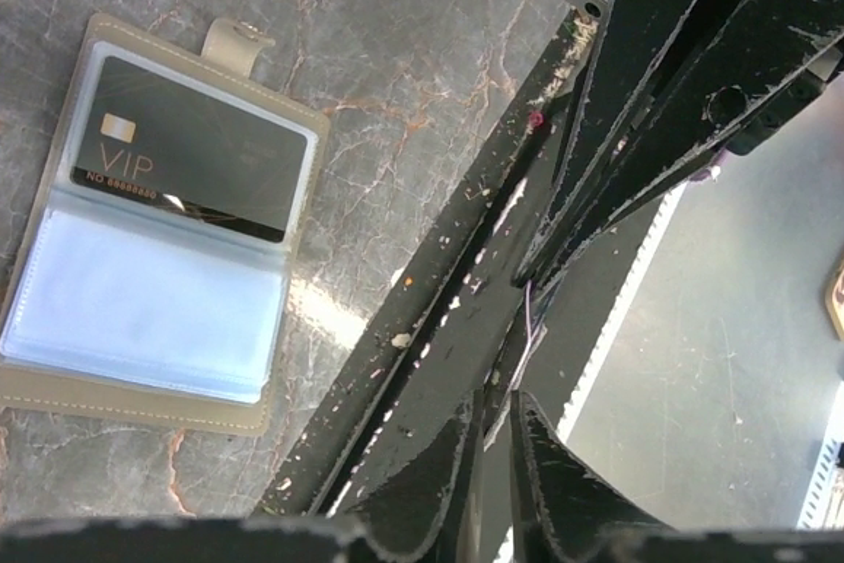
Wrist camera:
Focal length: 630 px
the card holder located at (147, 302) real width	7 cm
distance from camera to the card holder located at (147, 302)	25 cm
